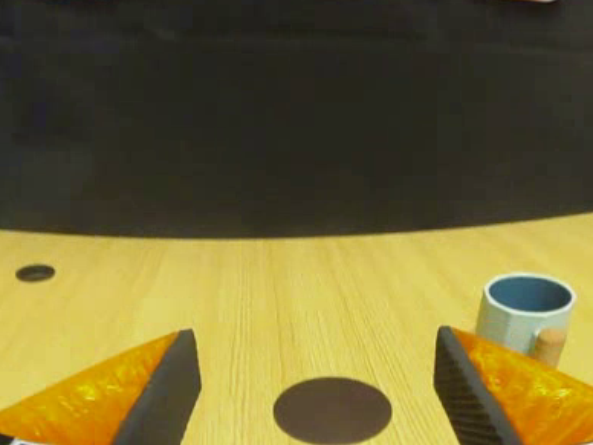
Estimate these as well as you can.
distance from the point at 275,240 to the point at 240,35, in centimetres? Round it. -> Best guess: 34 cm.
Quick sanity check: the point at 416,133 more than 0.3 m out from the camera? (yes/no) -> Yes
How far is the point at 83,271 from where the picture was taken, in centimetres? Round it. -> Roughly 61 cm.
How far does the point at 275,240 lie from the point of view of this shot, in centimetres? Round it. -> Somewhere near 73 cm.
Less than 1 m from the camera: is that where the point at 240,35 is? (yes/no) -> Yes
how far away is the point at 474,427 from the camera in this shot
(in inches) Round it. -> Maybe 4 in.
